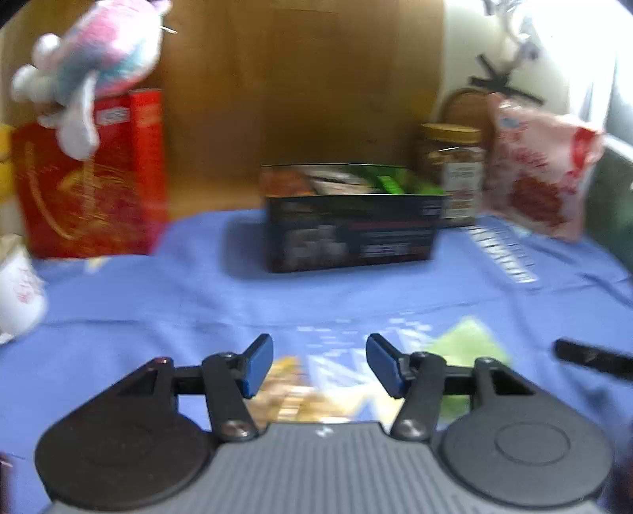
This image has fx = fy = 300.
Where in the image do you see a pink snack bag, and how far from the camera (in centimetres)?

(x=542, y=174), 38.5 centimeters

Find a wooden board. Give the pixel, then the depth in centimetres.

(x=301, y=79), 35.7 centimeters

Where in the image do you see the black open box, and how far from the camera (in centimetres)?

(x=350, y=233), 31.1 centimeters

